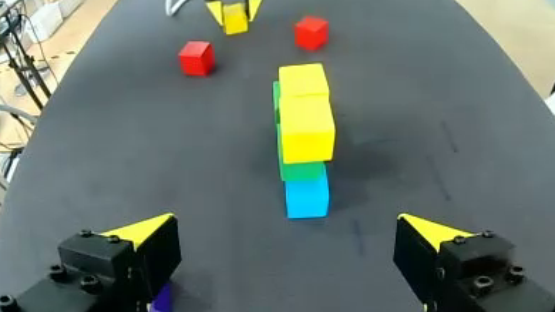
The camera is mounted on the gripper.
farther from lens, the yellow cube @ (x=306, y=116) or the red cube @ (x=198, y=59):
The red cube.
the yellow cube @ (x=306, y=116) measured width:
3.0 cm.
